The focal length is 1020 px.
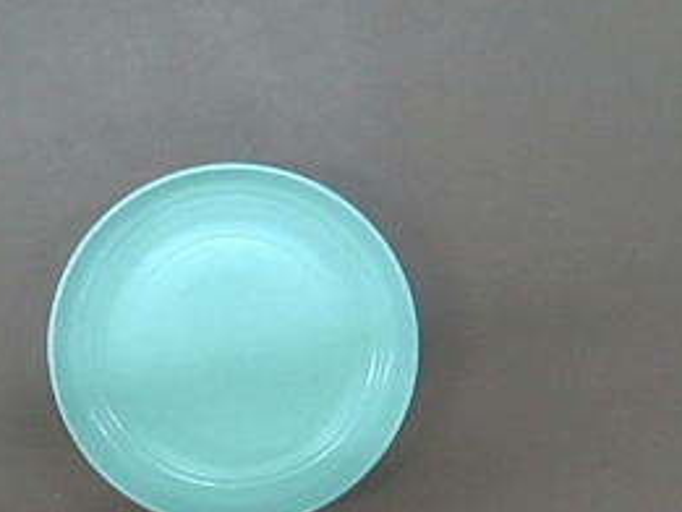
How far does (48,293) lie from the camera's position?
0.54 meters

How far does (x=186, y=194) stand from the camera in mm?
540

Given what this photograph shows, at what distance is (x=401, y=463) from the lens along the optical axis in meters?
0.57

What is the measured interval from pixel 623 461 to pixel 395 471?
133 mm

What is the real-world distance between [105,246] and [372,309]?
0.483ft

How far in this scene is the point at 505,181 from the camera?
0.57 metres

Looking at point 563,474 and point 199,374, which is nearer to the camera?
point 199,374

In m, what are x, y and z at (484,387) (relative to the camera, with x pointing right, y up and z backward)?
(0.080, -0.076, -0.579)

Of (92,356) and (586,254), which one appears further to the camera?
(586,254)

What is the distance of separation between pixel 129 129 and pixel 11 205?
0.07 m

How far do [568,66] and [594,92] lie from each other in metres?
0.02

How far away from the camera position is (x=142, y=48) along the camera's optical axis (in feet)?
1.78

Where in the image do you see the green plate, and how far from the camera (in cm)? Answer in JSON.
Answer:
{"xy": [236, 346], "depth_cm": 55.4}

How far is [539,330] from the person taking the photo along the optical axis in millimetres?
582

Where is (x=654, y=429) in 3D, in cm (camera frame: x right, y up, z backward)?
(18.0, -10.1, -59.4)

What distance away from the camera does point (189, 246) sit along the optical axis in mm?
548

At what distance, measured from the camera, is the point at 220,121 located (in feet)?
1.81
